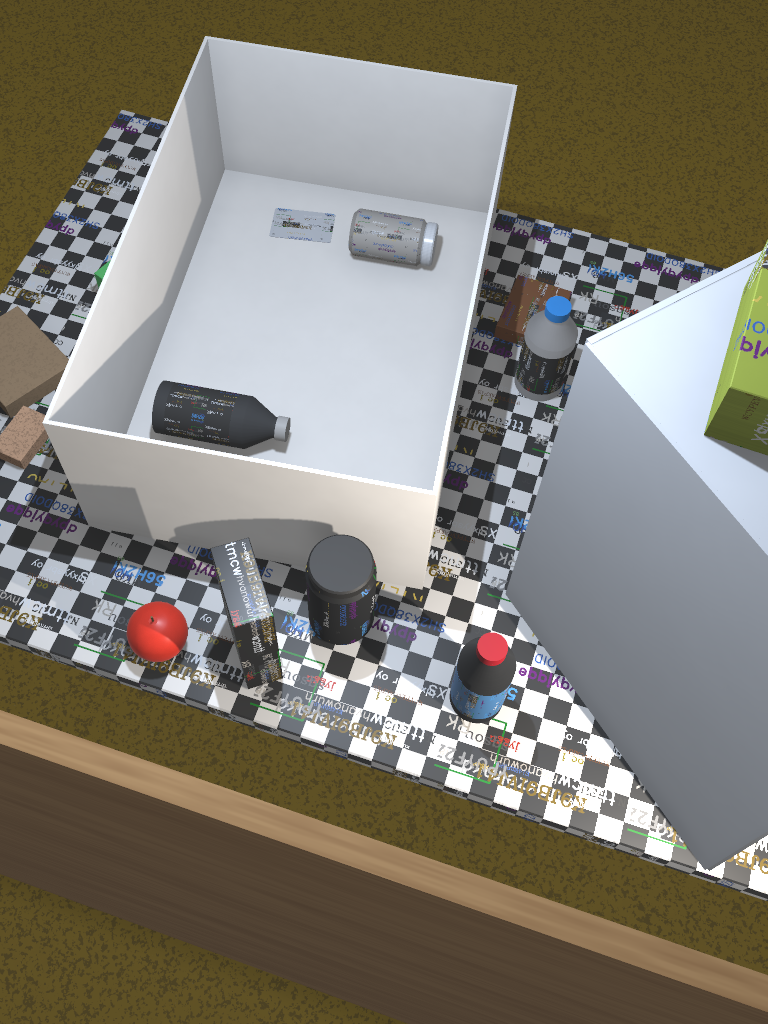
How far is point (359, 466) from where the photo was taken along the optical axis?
51.27 inches

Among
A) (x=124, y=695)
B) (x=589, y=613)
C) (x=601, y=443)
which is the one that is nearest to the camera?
(x=601, y=443)

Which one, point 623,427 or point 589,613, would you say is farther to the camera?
point 589,613

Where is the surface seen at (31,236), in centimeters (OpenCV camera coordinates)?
(-77.0, -60.2, 232.3)

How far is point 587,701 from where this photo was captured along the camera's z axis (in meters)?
1.16

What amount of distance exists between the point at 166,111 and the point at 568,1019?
221.7 cm

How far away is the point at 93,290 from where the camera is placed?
142.5 centimetres

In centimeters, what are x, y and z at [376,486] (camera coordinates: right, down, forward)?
(-0.7, -2.5, 104.3)

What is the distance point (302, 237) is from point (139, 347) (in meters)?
0.31

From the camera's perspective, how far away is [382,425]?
1332 millimetres

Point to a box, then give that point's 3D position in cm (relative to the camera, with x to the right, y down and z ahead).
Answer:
(248,612), at (-13.0, 9.6, 101.9)

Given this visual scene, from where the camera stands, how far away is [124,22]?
2.67 meters

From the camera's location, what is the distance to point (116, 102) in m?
2.53

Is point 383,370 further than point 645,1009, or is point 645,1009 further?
point 383,370

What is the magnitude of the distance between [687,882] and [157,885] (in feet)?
3.19

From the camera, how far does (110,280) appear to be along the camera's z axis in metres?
1.16

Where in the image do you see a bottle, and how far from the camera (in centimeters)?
(482, 678), 105.5 centimeters

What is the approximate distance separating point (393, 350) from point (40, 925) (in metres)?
1.05

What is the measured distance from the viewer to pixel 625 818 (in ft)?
3.64
